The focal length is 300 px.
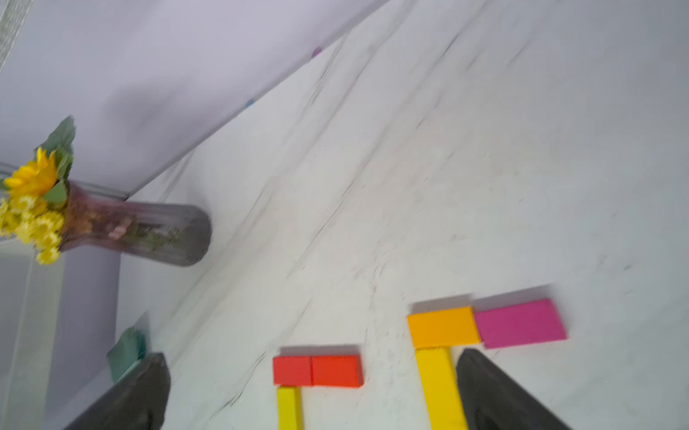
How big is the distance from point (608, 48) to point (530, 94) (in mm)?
63

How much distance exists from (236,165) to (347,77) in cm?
24.0

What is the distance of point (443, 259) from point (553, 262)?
0.088m

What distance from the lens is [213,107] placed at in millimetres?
548

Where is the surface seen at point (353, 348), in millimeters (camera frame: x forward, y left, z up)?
(357, -7, -140)

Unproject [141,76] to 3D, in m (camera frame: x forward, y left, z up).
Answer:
(0.459, 0.341, 0.217)

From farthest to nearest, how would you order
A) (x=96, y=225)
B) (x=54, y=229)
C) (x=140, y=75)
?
(x=140, y=75)
(x=96, y=225)
(x=54, y=229)

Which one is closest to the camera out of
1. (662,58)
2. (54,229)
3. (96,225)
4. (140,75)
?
(662,58)

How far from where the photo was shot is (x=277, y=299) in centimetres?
42.3

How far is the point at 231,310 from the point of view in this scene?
0.465m

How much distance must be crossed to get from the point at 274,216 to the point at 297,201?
1.87 inches

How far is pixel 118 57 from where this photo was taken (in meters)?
0.422

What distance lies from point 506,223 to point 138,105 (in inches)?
23.61

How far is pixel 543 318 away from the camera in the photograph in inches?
10.57

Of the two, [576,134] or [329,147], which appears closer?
[576,134]

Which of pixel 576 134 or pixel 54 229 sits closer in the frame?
pixel 576 134

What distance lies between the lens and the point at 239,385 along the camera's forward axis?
1.411 feet

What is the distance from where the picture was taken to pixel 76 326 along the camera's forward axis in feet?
1.988

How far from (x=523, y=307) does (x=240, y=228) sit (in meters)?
0.386

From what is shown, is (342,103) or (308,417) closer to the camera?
(308,417)

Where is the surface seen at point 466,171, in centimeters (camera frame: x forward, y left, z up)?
(33.0, -12.3, 4.3)

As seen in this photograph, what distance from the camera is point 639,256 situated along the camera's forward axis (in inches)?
10.24

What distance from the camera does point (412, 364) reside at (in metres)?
0.325
